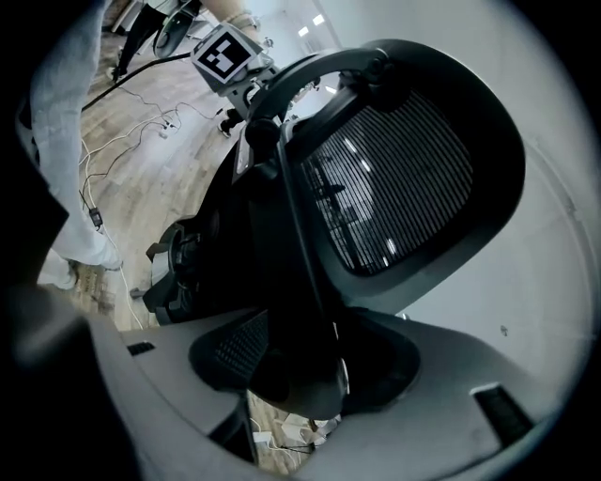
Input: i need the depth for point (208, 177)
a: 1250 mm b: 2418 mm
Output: a
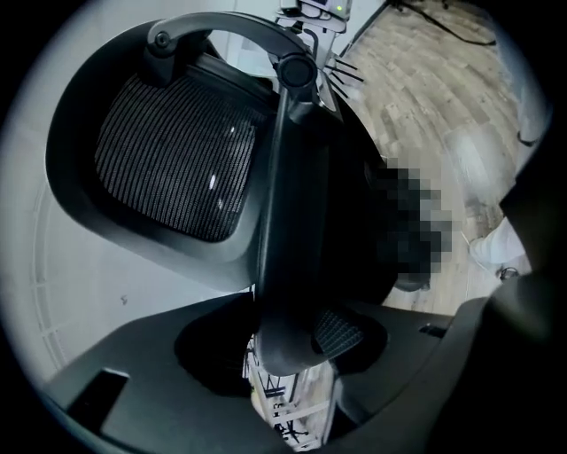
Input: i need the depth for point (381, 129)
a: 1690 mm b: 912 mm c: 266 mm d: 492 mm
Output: b
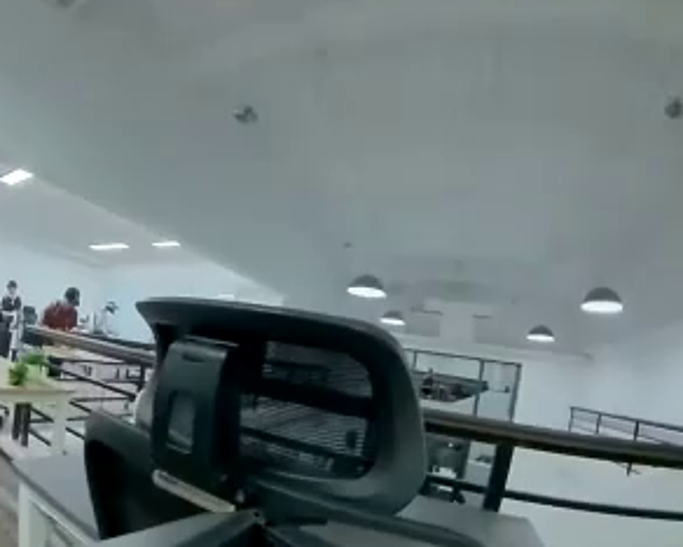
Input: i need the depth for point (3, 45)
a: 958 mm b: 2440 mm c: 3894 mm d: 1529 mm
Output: d
